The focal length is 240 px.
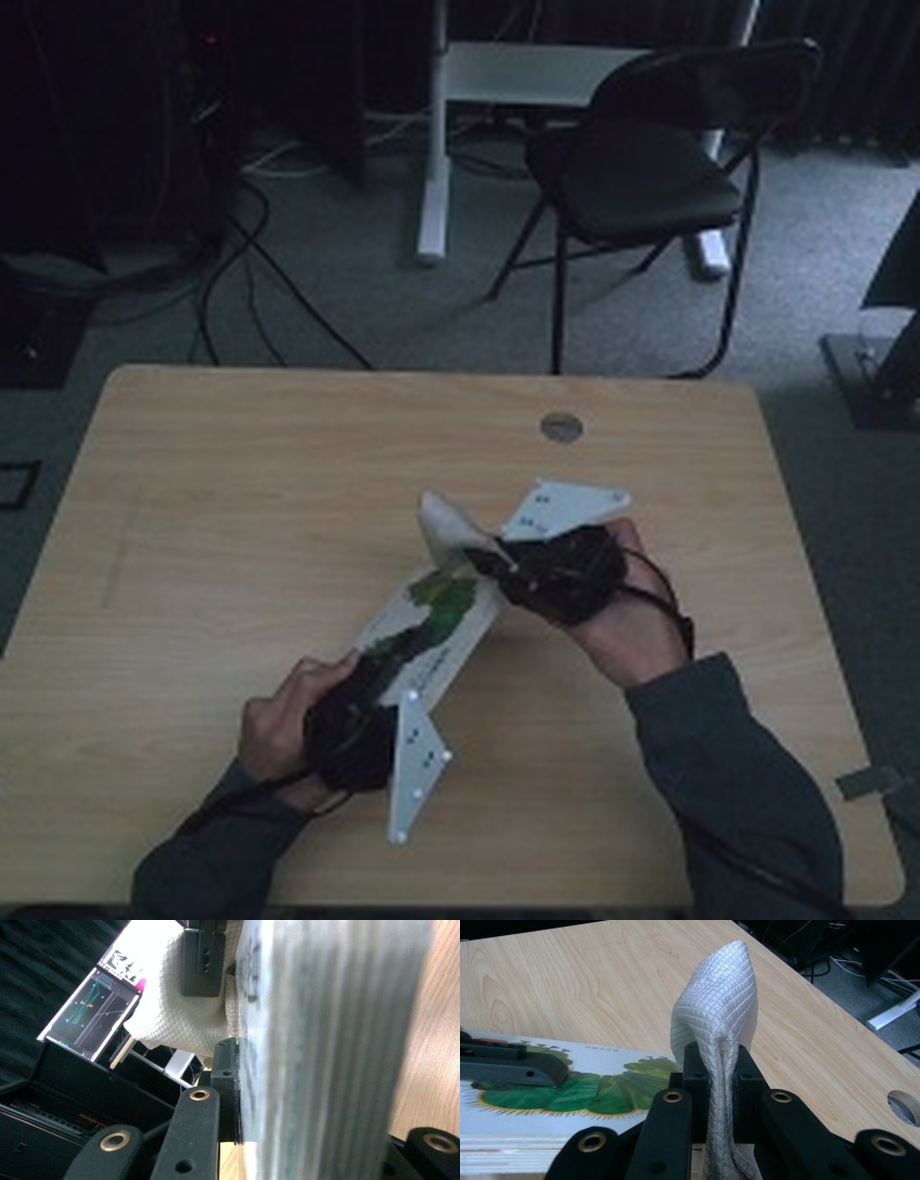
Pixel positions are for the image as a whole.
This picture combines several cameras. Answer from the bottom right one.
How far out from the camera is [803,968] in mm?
1511

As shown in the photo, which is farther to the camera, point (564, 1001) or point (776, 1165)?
point (564, 1001)

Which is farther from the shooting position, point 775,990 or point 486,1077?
point 775,990

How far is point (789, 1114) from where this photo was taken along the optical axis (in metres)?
0.062

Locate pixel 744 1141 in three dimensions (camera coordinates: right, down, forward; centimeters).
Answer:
(1.9, 3.1, 8.0)

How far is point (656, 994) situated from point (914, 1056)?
1.410m

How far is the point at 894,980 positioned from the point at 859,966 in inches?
8.86

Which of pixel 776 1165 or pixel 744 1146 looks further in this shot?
pixel 744 1146

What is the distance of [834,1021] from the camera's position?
0.384m

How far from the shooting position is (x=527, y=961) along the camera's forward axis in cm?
36.1

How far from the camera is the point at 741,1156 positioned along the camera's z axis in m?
0.081

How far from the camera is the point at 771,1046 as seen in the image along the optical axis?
1.087 ft

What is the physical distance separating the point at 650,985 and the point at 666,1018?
7.4 centimetres

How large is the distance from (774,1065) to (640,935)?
0.344 metres

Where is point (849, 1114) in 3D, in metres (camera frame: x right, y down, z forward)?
(0.196, 0.080, 0.285)

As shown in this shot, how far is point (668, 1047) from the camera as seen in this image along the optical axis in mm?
304

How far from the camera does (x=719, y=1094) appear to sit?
0.264ft
